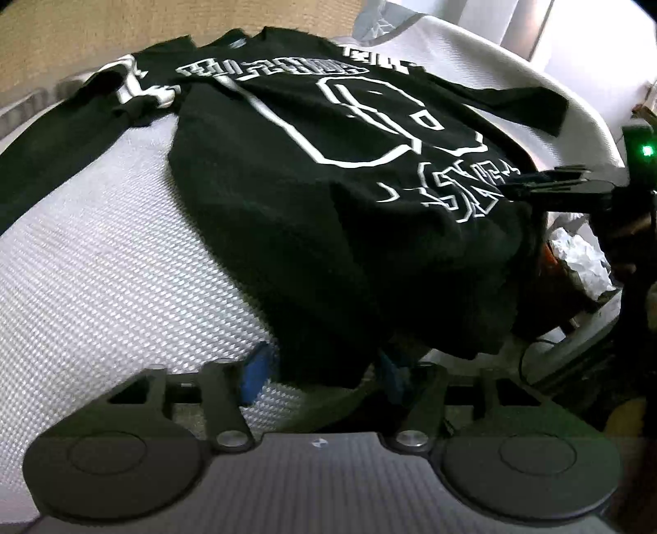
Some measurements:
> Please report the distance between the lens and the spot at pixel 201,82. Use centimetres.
25.3 cm
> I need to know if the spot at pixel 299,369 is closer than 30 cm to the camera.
yep
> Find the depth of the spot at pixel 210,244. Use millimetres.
158 mm
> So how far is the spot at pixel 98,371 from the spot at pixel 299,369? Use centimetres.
9.5 cm
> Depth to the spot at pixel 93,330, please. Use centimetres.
11.2 cm
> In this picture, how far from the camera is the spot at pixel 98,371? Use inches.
4.1 in
